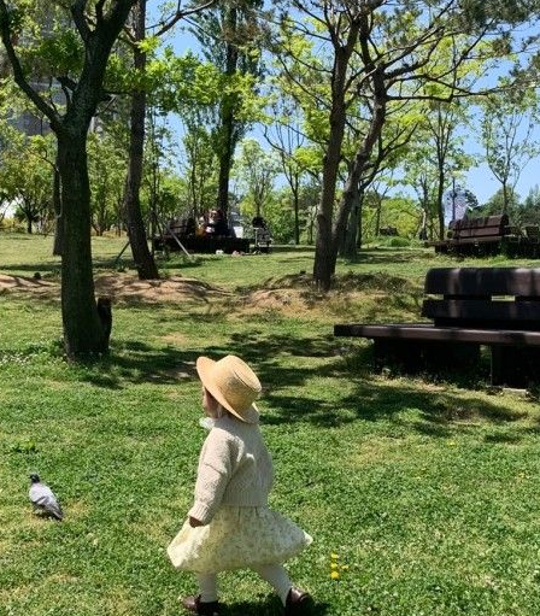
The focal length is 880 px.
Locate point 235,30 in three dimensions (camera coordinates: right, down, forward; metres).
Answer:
(-0.66, -5.30, 16.63)

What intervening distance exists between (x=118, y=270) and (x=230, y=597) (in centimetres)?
1664

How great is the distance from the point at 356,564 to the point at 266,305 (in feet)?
35.1

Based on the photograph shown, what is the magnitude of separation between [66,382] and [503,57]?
10445 mm

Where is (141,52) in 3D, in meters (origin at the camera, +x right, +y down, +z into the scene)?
(-2.62, -5.22, 17.74)

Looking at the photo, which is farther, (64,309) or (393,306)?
(393,306)

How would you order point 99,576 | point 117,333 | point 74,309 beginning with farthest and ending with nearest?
1. point 117,333
2. point 74,309
3. point 99,576

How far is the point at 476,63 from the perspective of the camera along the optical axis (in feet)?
71.6

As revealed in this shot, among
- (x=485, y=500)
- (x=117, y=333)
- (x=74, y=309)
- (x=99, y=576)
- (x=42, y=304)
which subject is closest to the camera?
(x=99, y=576)

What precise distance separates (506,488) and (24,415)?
3.75 m

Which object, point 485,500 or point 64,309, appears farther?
point 64,309

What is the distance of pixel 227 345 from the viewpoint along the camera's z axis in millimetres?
11350

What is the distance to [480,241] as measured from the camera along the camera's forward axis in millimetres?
24412

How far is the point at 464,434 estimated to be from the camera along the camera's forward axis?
6748 mm

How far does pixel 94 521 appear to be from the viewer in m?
4.81

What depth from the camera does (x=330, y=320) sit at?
13.8 meters

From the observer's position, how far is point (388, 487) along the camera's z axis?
544cm

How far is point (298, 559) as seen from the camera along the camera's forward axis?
434 cm

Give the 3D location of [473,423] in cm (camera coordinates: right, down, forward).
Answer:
(164, 93, 713)

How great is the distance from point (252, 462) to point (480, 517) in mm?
1853

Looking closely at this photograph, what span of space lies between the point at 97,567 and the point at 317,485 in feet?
5.62

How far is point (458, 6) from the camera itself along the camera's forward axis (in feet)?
48.0

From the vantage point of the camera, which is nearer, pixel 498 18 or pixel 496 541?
pixel 496 541
